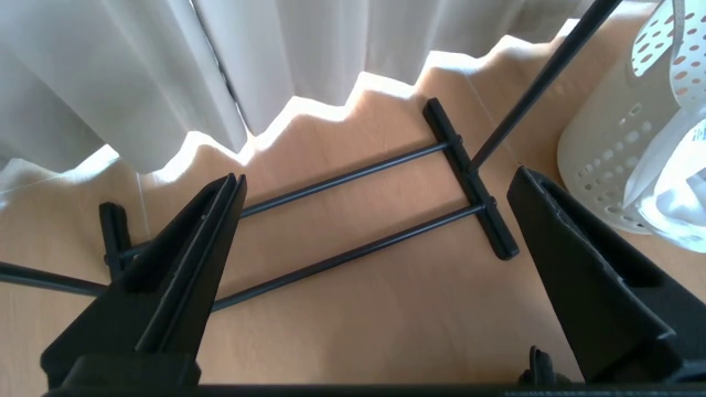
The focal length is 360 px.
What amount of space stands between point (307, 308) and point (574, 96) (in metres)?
0.849

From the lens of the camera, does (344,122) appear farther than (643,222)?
Yes

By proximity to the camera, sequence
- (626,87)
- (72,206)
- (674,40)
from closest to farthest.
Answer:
(674,40)
(626,87)
(72,206)

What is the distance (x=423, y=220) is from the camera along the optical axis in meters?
0.793

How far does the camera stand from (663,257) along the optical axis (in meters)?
0.775

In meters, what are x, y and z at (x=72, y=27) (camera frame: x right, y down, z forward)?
(-0.385, -0.239, 0.491)

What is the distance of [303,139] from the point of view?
0.859 m

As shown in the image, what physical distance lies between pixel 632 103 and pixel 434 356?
562mm

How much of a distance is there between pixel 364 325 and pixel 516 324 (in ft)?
1.000

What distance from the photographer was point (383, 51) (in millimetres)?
809

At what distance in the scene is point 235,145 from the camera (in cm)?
78.8

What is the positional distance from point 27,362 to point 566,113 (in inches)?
50.70

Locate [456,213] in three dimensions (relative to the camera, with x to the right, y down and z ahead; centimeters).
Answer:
(22.6, 2.8, 78.3)

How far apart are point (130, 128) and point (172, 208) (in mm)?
195

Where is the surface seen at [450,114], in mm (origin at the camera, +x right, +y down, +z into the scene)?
(246, -215, 899)

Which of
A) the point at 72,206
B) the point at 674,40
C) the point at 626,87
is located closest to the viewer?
the point at 674,40

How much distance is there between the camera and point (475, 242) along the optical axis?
77.8 cm

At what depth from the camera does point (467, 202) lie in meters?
0.812

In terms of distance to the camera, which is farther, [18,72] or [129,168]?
[129,168]

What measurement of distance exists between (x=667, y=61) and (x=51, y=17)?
0.846 meters

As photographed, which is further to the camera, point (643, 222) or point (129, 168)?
point (129, 168)

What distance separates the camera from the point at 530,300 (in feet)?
2.418

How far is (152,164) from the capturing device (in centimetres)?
77.3
